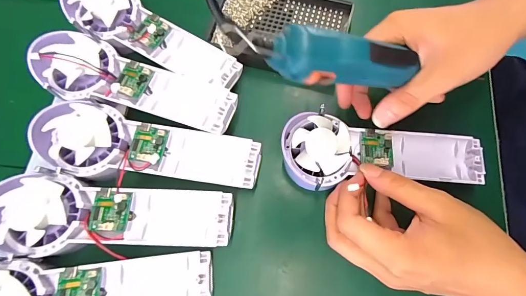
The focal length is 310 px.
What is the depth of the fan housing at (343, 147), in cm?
27.2
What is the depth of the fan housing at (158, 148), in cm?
25.9
